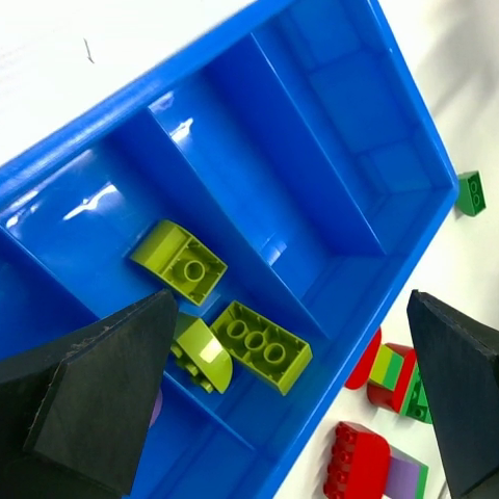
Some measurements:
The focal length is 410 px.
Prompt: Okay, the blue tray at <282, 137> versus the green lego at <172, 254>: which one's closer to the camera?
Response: the green lego

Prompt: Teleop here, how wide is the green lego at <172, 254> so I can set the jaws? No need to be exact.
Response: 3 centimeters

